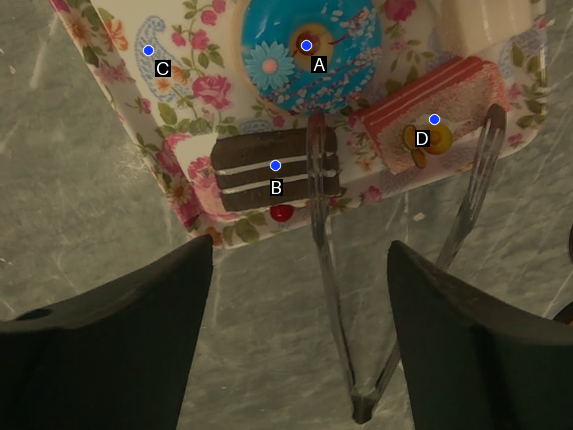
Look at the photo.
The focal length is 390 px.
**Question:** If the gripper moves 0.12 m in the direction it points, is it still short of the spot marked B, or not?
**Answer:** No

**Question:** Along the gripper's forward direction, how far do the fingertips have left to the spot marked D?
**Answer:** 0.065 m

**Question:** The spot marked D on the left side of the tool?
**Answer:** No

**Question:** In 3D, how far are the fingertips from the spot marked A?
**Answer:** 0.086 m

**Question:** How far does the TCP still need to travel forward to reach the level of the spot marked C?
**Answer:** 0.094 m

